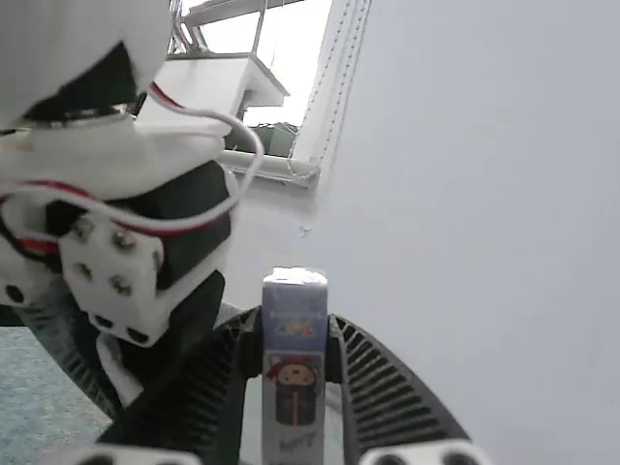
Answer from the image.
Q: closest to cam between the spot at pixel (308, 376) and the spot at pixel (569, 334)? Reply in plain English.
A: The nearer to the camera, of the spot at pixel (308, 376) and the spot at pixel (569, 334), is the spot at pixel (308, 376).
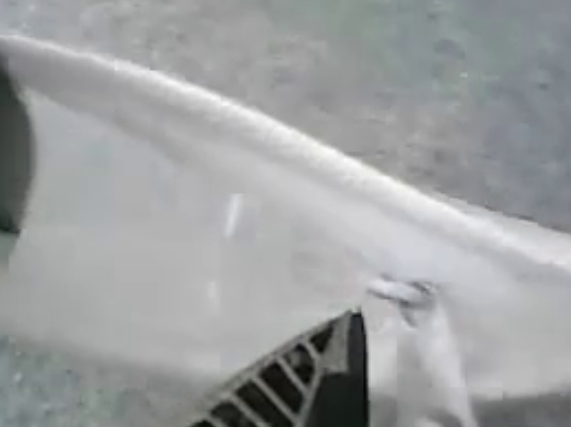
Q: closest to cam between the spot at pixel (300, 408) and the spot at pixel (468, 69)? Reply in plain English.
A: The nearer to the camera, of the spot at pixel (300, 408) and the spot at pixel (468, 69), is the spot at pixel (300, 408).
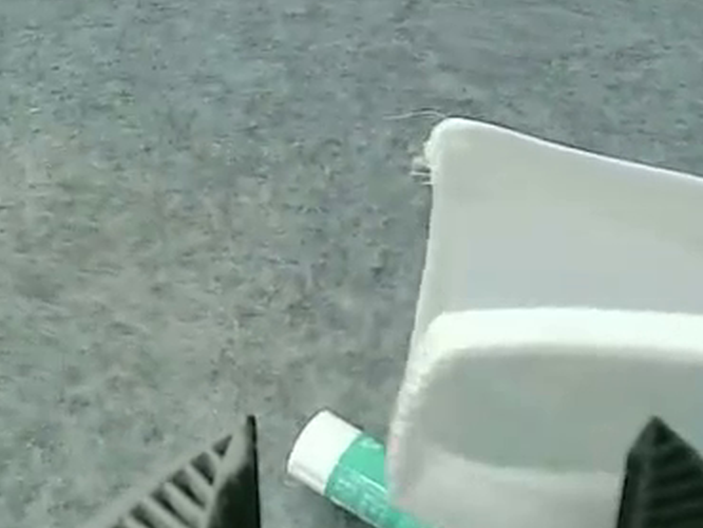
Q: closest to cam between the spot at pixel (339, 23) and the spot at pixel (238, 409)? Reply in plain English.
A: The nearer to the camera, of the spot at pixel (339, 23) and the spot at pixel (238, 409), is the spot at pixel (238, 409).
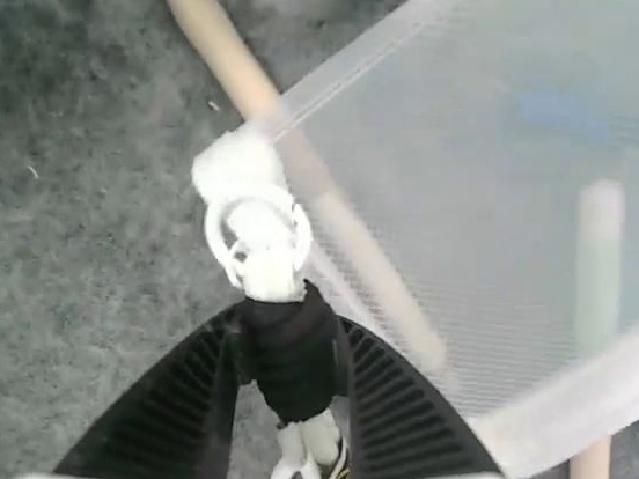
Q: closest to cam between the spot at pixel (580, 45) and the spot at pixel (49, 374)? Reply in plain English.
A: The nearer to the camera, of the spot at pixel (580, 45) and the spot at pixel (49, 374), is the spot at pixel (580, 45).
